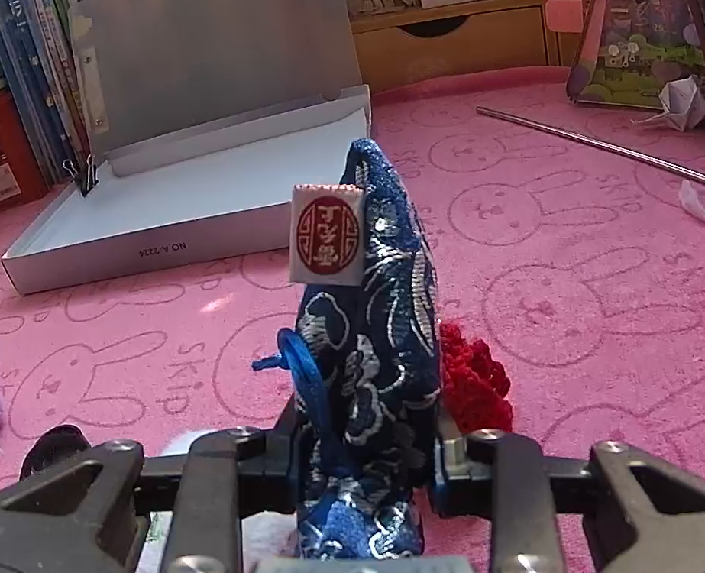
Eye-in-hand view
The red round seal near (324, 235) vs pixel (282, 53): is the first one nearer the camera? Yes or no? yes
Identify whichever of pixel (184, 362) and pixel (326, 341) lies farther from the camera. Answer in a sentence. Of pixel (184, 362) and pixel (326, 341), the camera is farther from pixel (184, 362).
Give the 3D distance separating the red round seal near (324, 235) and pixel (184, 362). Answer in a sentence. Measured point to point, the red round seal near (324, 235) and pixel (184, 362) are 21.9 cm apart.
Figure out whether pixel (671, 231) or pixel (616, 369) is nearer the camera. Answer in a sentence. Depth-wise, of pixel (616, 369) and pixel (671, 231), the nearer is pixel (616, 369).
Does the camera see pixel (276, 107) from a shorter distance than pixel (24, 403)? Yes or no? no
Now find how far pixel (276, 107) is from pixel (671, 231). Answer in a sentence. The actual distance between pixel (671, 231) and pixel (276, 107) is close to 39.0 cm.
